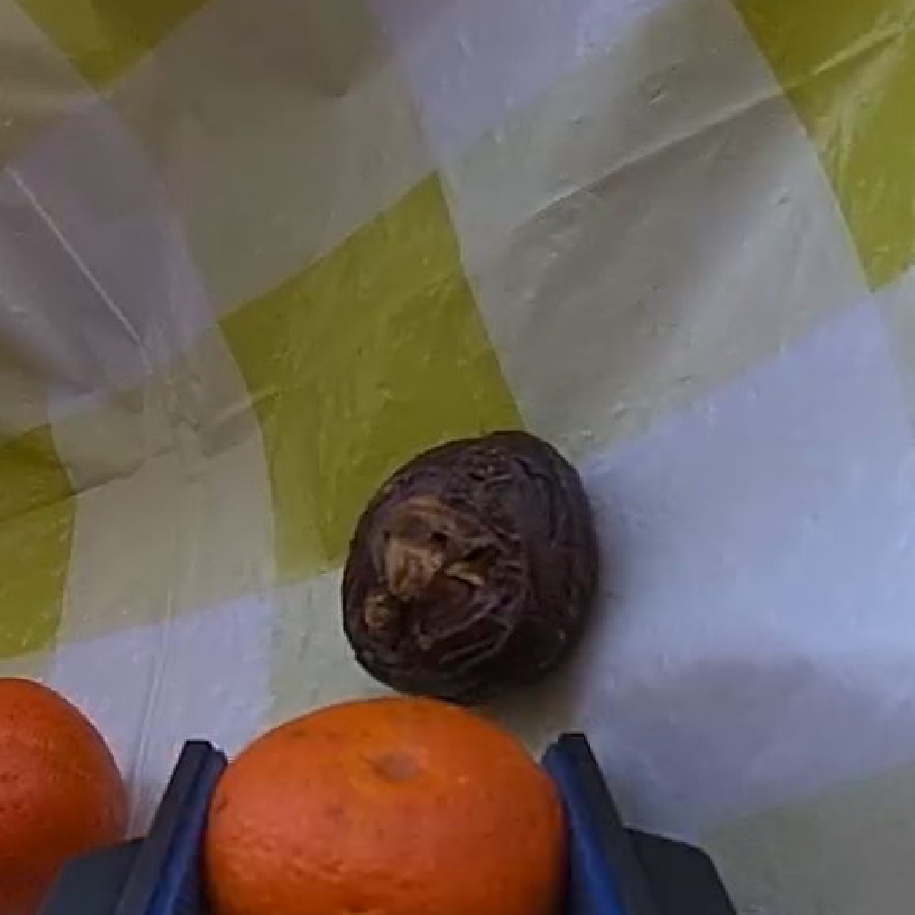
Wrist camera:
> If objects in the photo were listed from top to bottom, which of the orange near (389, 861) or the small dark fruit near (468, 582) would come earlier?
the small dark fruit
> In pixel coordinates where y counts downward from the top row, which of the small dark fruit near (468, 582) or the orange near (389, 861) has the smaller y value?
the small dark fruit
